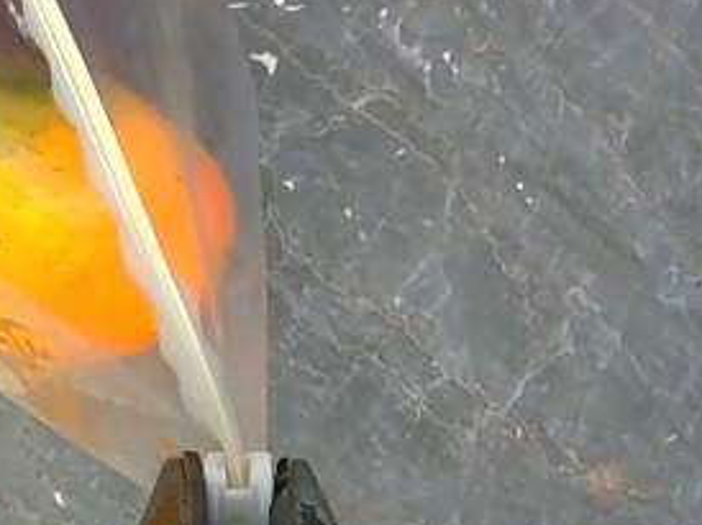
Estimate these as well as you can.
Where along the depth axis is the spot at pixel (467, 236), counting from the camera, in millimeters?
415 millimeters
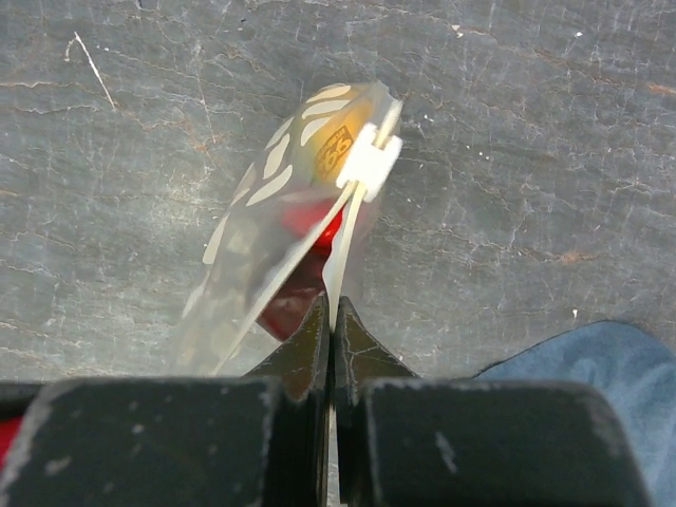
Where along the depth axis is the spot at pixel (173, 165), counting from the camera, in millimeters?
365 millimeters
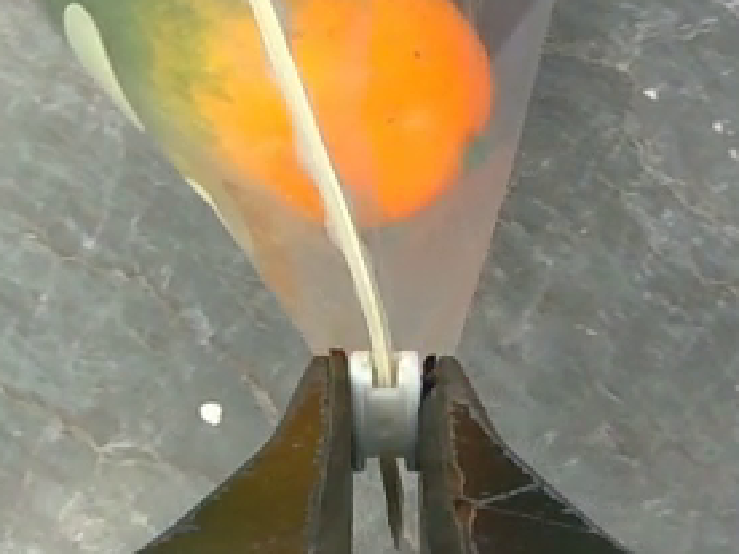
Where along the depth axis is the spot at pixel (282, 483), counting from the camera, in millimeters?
99 millimeters
